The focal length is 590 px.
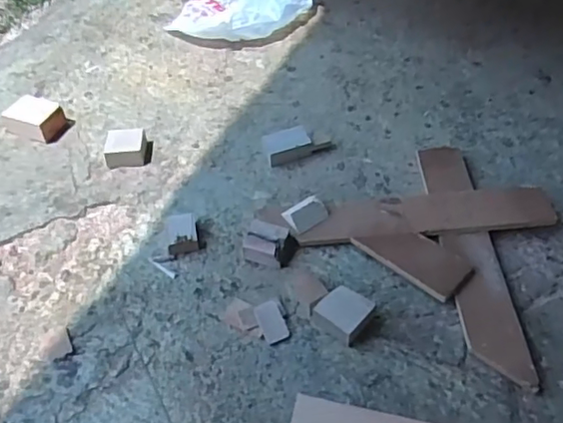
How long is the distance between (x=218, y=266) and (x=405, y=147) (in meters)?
0.34

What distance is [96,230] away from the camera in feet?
2.61

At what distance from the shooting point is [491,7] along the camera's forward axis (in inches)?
44.56

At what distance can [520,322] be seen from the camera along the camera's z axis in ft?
2.22

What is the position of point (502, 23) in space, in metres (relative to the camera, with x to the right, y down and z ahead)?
(0.408, -0.347, 1.087)

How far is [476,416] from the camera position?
61.5 centimetres

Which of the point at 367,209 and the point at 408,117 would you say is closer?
the point at 367,209

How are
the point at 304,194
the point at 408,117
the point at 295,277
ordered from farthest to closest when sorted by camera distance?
the point at 408,117 → the point at 304,194 → the point at 295,277

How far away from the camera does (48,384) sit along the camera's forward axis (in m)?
0.66

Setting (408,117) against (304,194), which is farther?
(408,117)

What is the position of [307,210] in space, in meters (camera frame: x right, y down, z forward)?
(0.035, -0.002, 0.772)

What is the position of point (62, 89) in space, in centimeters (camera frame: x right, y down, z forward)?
(-36.9, -20.6, 99.4)

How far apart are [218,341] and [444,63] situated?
61.7 cm

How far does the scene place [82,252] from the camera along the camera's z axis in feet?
2.54

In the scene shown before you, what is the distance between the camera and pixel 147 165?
867mm

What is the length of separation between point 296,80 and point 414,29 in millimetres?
252

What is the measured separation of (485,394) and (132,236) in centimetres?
47.5

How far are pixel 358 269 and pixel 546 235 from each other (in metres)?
0.25

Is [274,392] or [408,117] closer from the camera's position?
[274,392]

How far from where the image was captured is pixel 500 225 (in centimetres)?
73.9

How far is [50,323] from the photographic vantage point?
70.2 cm

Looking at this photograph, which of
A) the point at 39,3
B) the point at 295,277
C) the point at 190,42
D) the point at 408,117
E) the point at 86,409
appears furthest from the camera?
the point at 39,3

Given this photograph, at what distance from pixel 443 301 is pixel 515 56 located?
1.732ft
